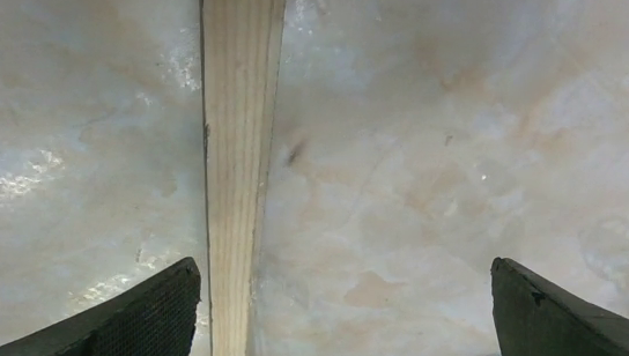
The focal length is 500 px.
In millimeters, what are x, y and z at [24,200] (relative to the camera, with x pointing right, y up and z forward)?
(-91, -7, 163)

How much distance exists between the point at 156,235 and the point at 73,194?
0.106ft

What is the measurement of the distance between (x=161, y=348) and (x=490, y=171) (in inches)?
5.41

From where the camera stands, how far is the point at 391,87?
155 millimetres

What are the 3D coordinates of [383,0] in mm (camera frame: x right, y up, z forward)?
(18, 47, 134)

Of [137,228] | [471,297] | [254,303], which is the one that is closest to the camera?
[137,228]

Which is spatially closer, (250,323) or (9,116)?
(9,116)

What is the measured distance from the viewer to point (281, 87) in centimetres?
14.8

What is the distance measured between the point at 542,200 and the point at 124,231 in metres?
0.172

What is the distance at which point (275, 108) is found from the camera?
0.153 m

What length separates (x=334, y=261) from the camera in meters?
0.219

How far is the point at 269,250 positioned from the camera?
204 millimetres

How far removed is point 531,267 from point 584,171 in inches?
2.89

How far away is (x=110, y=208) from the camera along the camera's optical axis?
17.1 centimetres

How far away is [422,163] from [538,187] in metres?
0.062

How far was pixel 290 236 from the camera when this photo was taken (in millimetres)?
200

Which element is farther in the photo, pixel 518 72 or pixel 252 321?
pixel 252 321

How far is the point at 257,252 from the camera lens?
7.93 inches

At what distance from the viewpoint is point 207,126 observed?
0.473 ft

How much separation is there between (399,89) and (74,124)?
95 millimetres

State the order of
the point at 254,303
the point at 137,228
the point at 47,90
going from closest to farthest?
the point at 47,90 → the point at 137,228 → the point at 254,303

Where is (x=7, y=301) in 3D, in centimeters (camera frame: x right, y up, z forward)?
(-11.9, -4.8, 19.8)

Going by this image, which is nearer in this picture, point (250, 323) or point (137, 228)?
point (137, 228)
